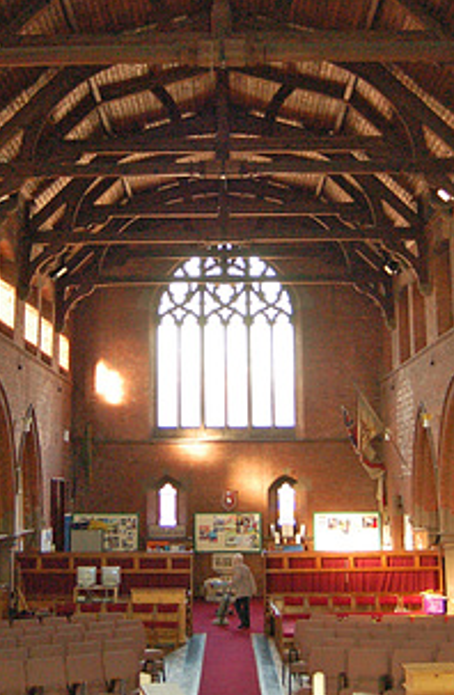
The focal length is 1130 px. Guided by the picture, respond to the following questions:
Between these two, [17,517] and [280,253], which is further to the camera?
[280,253]

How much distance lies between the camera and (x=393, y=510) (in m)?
24.6

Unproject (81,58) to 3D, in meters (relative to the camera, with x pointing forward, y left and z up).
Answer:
(11.80, 1.56, 3.09)

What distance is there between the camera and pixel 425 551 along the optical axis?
19.3 meters

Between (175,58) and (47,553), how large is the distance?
10.5 m

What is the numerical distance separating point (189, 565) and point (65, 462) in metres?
6.80

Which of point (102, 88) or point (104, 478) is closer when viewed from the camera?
point (102, 88)

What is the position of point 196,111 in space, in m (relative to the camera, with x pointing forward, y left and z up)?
(20.06, 0.56, 4.27)

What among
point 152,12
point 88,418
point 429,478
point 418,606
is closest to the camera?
point 152,12

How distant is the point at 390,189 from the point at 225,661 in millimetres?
8975

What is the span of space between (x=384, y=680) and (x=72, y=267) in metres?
14.9

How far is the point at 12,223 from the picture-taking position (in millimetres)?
19216

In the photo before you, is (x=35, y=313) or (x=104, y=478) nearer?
(x=35, y=313)

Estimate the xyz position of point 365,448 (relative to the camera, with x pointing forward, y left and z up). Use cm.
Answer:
(2534, -306, -219)

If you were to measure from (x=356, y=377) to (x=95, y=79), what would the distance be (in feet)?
38.5

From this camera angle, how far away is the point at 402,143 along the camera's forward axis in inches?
662

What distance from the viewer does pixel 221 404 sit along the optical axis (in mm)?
26696

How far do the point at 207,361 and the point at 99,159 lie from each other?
23.0 feet

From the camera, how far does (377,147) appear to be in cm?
1586

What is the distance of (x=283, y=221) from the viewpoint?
2499 cm

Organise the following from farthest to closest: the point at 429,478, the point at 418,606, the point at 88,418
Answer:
the point at 88,418, the point at 429,478, the point at 418,606

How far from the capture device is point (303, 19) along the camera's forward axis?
15.2m

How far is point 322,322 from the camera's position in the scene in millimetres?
26531
